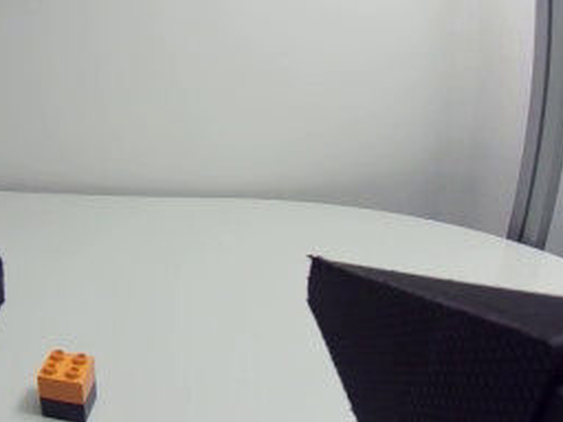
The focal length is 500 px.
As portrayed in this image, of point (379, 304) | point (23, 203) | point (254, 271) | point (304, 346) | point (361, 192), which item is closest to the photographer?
point (379, 304)

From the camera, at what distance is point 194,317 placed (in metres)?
0.454

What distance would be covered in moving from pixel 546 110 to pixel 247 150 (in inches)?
18.74

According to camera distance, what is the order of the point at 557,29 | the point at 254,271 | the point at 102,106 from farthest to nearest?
1. the point at 102,106
2. the point at 557,29
3. the point at 254,271

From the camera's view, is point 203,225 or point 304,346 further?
point 203,225

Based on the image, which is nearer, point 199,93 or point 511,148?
point 199,93

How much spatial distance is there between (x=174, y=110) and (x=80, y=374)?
0.535 metres

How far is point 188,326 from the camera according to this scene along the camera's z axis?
438 mm

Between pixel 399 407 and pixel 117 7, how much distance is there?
2.404 ft

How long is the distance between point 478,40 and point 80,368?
2.742 feet

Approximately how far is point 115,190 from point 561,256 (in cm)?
101.7

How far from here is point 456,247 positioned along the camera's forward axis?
26.27 inches

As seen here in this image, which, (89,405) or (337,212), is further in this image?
(337,212)

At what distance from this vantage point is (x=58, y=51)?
2.226ft

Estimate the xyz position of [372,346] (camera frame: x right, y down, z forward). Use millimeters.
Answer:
(18, 25, 92)

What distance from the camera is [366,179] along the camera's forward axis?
87.4 cm

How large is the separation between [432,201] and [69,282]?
675mm

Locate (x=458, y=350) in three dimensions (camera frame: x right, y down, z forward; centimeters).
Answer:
(2.7, 2.1, 6.9)

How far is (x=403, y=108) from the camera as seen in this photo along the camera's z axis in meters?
0.845

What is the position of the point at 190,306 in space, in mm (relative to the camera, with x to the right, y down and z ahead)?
(-85, 93, 473)

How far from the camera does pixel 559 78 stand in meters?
0.618

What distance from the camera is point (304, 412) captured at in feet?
1.133

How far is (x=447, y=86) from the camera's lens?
85.2cm
